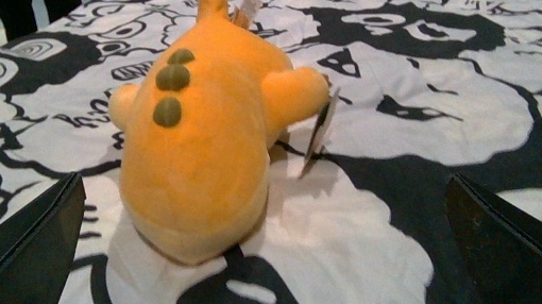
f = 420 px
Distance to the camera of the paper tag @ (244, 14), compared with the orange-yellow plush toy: farther.
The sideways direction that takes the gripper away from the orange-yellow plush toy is right.
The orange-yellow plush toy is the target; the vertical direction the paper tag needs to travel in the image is down.
